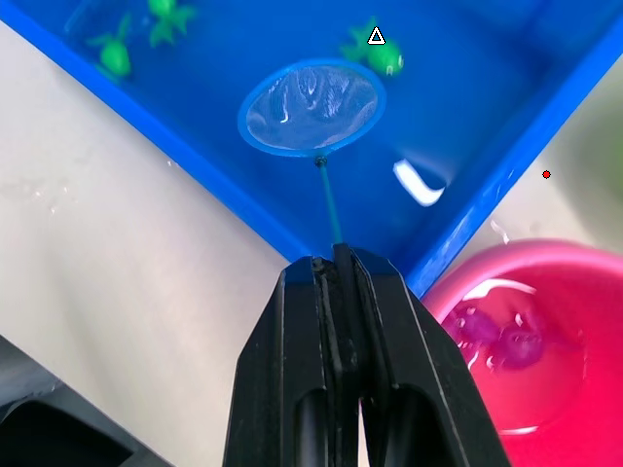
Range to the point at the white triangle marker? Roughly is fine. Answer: 218 mm
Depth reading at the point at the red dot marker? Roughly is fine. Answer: 210 mm
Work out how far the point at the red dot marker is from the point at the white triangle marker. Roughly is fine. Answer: 124 mm
